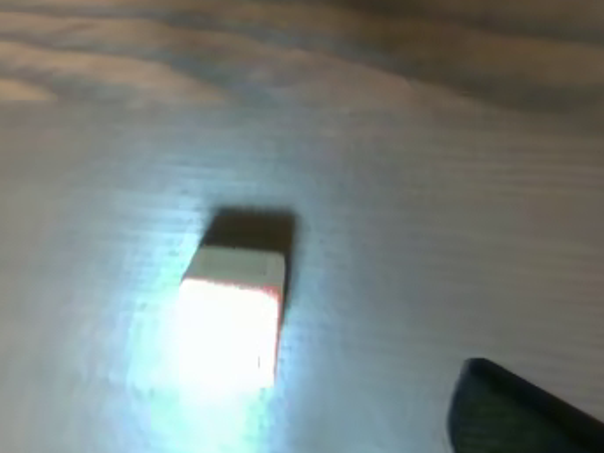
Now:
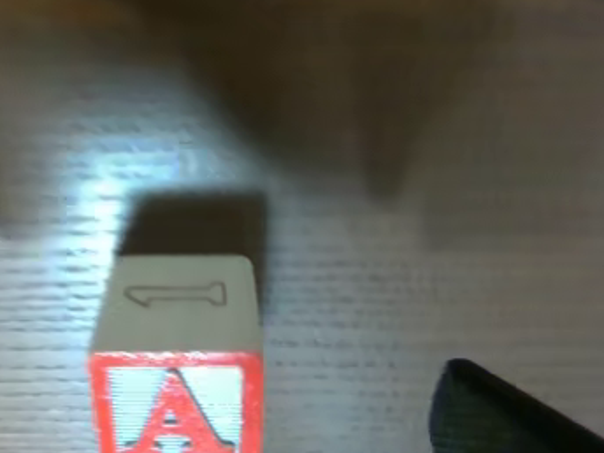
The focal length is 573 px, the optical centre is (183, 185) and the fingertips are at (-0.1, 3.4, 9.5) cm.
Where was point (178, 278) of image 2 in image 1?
[236, 264]
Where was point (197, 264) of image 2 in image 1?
[250, 255]
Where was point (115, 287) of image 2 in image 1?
[195, 266]
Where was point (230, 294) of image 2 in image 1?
[267, 267]
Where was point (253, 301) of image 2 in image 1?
[282, 285]
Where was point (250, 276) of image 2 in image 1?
[282, 269]
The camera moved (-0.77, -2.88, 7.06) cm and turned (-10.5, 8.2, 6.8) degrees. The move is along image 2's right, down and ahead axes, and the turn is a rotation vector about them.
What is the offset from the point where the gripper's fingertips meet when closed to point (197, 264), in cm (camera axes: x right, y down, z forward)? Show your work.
Match in image 1: (250, 255)
Lens distortion: small
Without the rotation = (250, 255) rotated by (10.5, -8.2, -6.8) degrees = (169, 146)
Shift in y = 146 - 264 = -118 px
Pixels from centre = 146 - 185 = -39 px
Depth = (focal length × move down - pixels from centre × move ahead) / shift = (573 × (-2.88) - (-39) × 7.06) / (-118) = (-1650.24 - (-275.34)) / (-118) = -1374.9 / (-118) = 11.7 cm
Right of the camera = (x - centre x) × depth / focal length = (197 - 183) × 11.7 / 573 = 0.3 cm
Down from the camera = (y - centre y) × depth / focal length = (264 - 185) × 11.7 / 573 = 1.6 cm
Offset = (right, down, depth) - fingertips = (0.3, 1.6, 11.7) - (-0.1, 3.4, 9.5) = (0.4, -1.8, 2.2) cm
Between the fingers? no
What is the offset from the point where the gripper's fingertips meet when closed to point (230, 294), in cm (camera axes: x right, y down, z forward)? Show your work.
Match in image 1: (267, 267)
Lens distortion: small
Without the rotation = (267, 267) rotated by (10.5, -8.2, -6.8) degrees = (187, 156)
Shift in y = 156 - 294 = -138 px
Pixels from centre = 156 - 185 = -29 px
Depth = (focal length × move down - pixels from centre × move ahead) / shift = (573 × (-2.88) - (-29) × 7.06) / (-138) = (-1650.24 - (-204.74)) / (-138) = -1445.5 / (-138) = 10.5 cm
Right of the camera = (x - centre x) × depth / focal length = (230 - 183) × 10.5 / 573 = 0.9 cm
Down from the camera = (y - centre y) × depth / focal length = (294 - 185) × 10.5 / 573 = 2.0 cm
Offset = (right, down, depth) - fingertips = (0.9, 2.0, 10.5) - (-0.1, 3.4, 9.5) = (1.0, -1.4, 1.0) cm
Between the fingers? maybe
